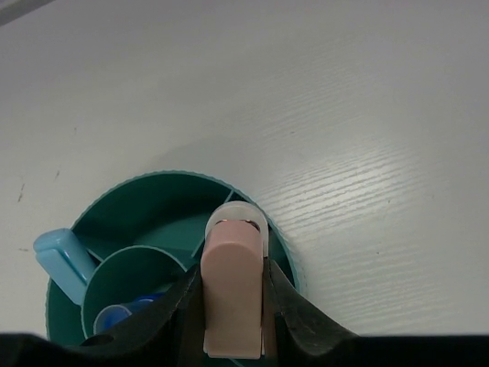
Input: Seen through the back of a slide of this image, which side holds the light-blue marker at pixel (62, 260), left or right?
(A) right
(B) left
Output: A
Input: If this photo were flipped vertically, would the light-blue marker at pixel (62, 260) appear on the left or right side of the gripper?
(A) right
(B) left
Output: B
